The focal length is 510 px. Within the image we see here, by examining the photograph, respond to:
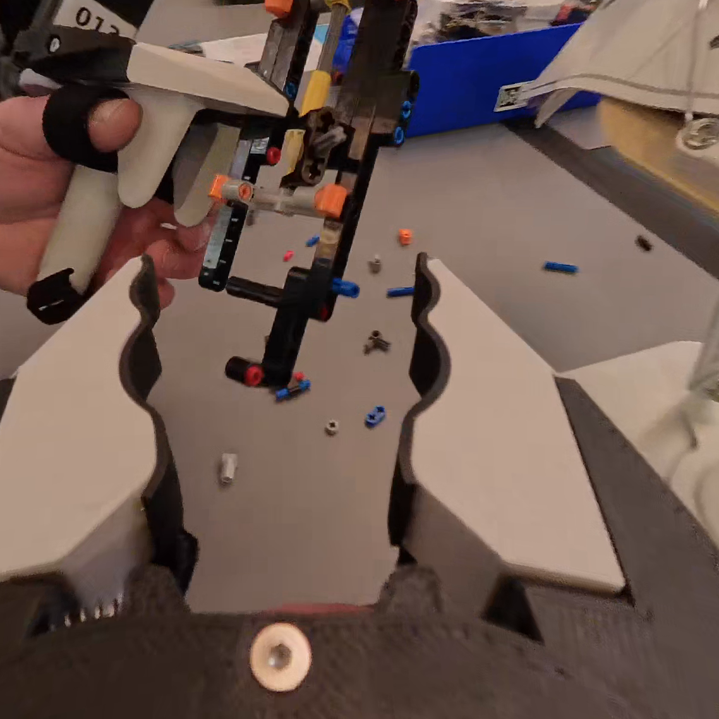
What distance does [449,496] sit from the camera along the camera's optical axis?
74 mm

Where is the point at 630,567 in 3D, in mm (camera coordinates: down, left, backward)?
(24, -32, -70)

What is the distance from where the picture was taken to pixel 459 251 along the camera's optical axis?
1.445 feet

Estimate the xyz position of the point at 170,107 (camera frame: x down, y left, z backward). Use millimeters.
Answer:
(-95, 71, -173)

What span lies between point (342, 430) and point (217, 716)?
271mm

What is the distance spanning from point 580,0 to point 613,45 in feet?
1.222

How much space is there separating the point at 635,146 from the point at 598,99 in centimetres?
48.0

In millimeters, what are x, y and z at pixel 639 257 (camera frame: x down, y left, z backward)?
(-88, -223, -446)

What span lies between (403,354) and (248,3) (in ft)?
3.373

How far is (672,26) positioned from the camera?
23.5 centimetres

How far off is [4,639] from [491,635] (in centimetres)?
5.1

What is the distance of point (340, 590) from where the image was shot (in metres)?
0.261

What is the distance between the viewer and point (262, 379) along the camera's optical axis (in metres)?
0.151

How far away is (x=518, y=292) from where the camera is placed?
41.0 centimetres

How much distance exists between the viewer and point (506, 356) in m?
0.100

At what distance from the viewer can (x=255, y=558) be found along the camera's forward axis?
0.266m

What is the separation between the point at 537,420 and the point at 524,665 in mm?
40

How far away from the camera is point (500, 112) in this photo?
589 millimetres
